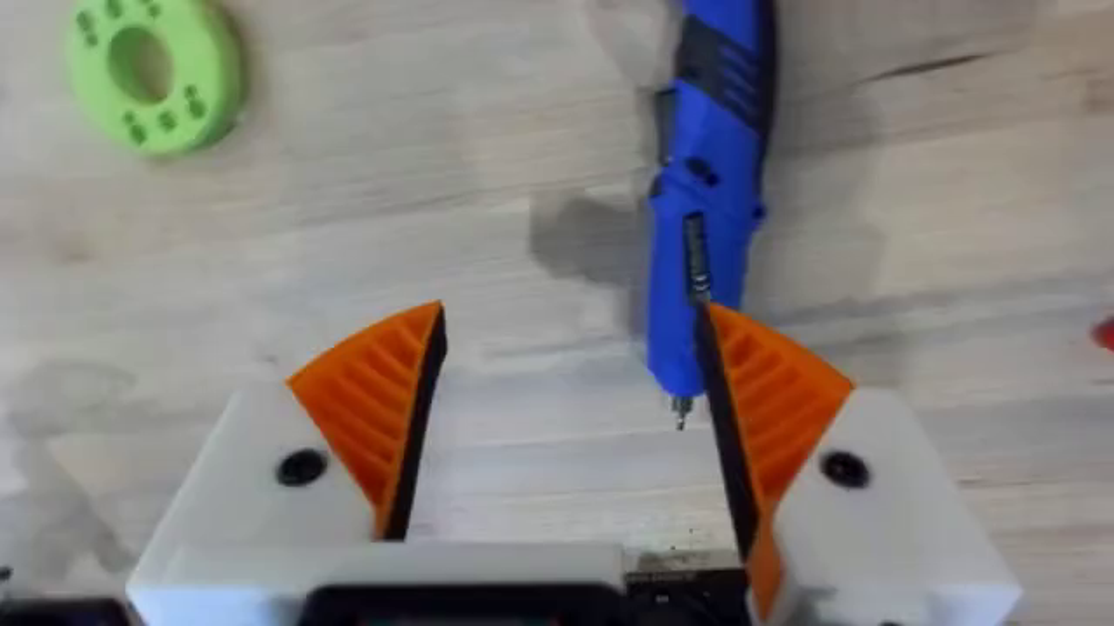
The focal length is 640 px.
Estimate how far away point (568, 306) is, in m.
0.356
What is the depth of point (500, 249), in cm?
35.1
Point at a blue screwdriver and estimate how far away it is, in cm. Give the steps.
Pixel: (712, 159)
Edges: (652, 208), (763, 216)
Span in the image = √((763 - 652)² + (216 - 208)²) = 111 px
Physical span ≈ 5.3 cm
Distance = focal length × physical span / span in the image = 640 × 5.3 / 111 = 30.6 cm
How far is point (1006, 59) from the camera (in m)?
0.294
